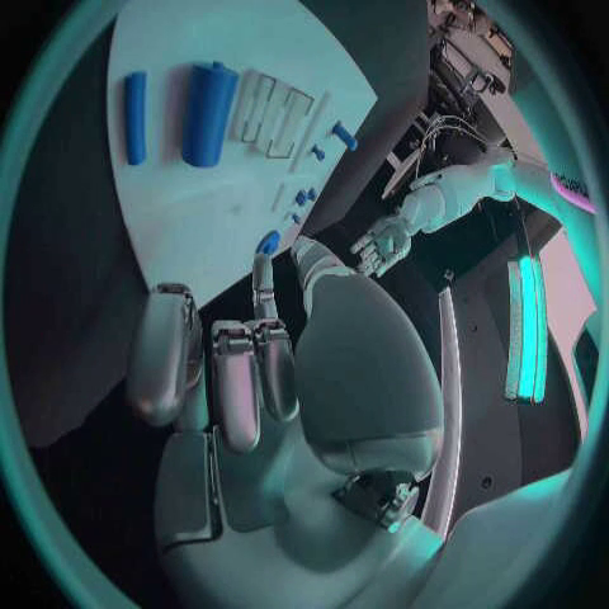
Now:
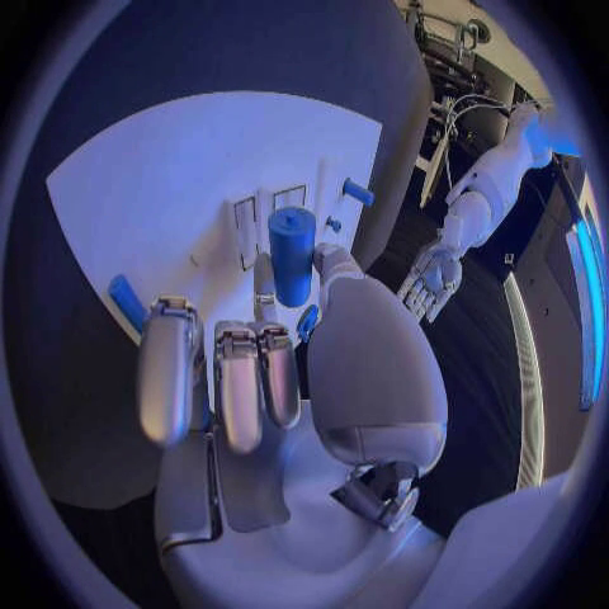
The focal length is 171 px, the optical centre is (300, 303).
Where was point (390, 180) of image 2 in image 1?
[366, 151]
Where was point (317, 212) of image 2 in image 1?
[309, 133]
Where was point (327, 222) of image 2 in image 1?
[313, 149]
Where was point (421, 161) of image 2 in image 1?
[394, 159]
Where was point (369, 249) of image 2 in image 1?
[332, 206]
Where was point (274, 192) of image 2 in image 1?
[292, 87]
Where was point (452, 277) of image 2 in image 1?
[402, 246]
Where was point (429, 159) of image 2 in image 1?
[401, 160]
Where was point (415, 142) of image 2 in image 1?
[396, 134]
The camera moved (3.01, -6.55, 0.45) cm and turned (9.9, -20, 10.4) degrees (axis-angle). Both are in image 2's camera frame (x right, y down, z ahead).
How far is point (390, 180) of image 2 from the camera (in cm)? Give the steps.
Match in image 1: (366, 151)
Lens distortion: too large to triangulate
Depth by eye ~ 37.3 cm
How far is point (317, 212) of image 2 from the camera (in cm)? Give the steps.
Match in image 1: (309, 133)
Lens distortion: too large to triangulate
Depth by eye ~ 20.9 cm
